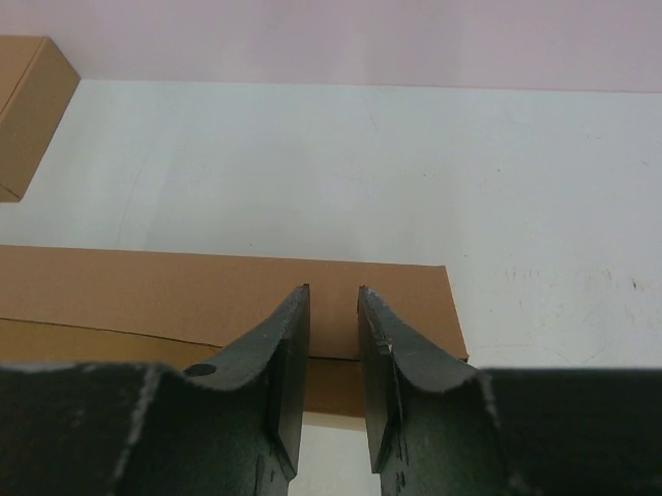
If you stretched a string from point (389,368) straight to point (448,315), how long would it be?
8.6 cm
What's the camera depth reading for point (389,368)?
7.9 cm
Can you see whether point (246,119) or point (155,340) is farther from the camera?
Point (246,119)
